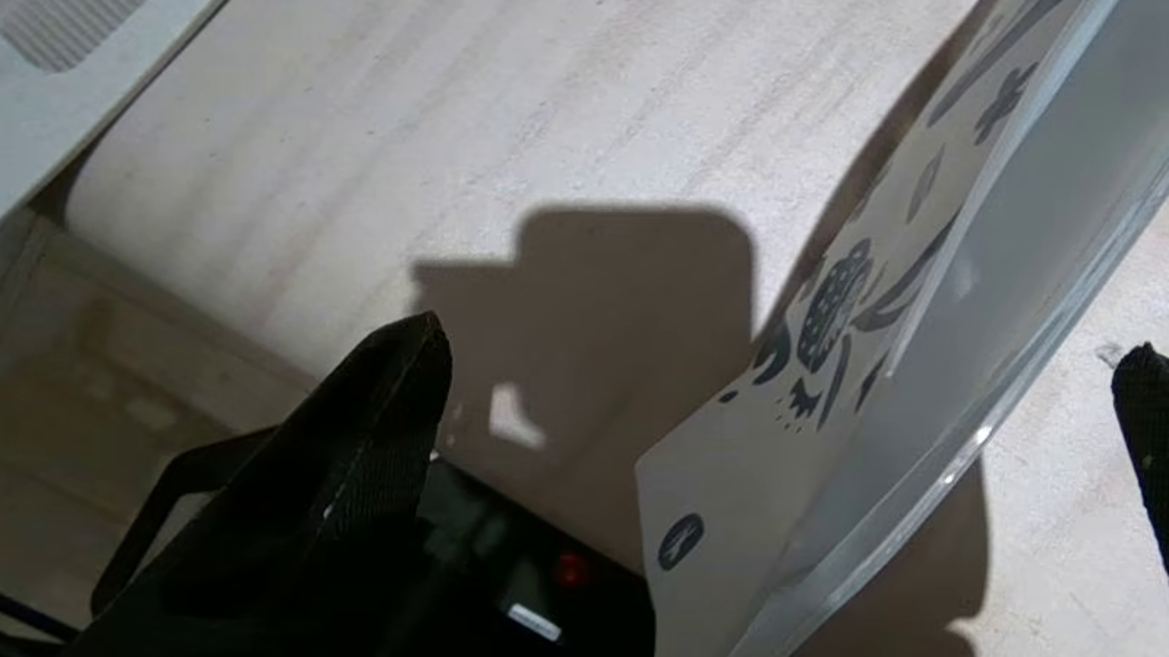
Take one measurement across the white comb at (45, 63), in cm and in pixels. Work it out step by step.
Actual size ≈ 2.9 cm
Edge pixels: (2, 21), (108, 123)
Size in pixels = sqrt((108 - 2)^2 + (123 - 21)^2) = 147 px
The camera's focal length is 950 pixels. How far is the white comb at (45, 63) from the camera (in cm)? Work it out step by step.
Distance from the camera = focal length * actual size / size in pixels = 950 * 2.9 / 147 = 18.7 cm
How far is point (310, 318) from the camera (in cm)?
20.3
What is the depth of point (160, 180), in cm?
19.5
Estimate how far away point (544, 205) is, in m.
0.195
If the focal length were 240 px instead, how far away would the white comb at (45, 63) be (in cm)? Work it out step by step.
Distance from the camera = focal length * actual size / size in pixels = 240 * 2.9 / 147 = 4.7 cm
